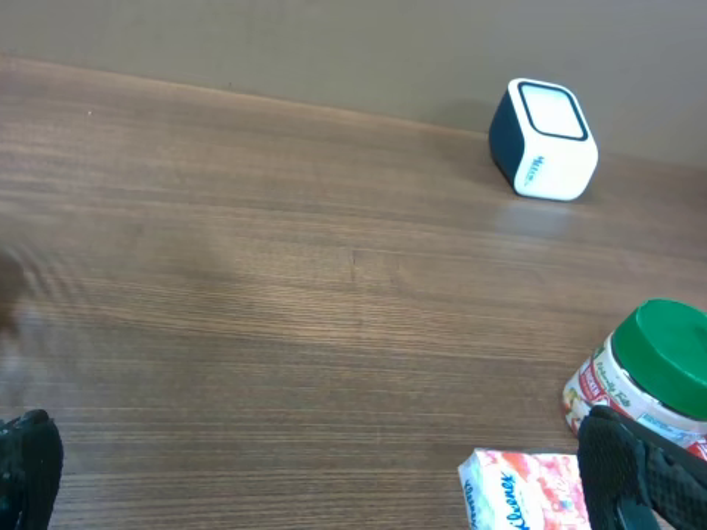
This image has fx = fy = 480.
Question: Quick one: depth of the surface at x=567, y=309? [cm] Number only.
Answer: 40

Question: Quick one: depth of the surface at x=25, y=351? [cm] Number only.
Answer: 26

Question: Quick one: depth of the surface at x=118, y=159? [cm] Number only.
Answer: 42

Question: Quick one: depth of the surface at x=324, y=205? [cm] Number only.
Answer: 43

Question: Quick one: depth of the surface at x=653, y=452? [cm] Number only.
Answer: 7

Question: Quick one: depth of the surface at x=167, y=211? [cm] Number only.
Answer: 38

